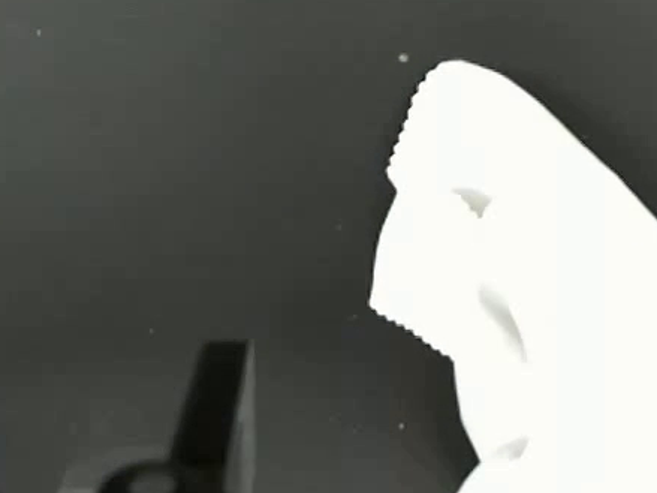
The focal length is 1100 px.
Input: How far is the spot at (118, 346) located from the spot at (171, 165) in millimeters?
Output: 62
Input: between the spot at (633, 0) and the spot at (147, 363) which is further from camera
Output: spot at (147, 363)
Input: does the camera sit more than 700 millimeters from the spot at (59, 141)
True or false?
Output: False.
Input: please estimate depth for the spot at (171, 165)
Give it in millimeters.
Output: 315
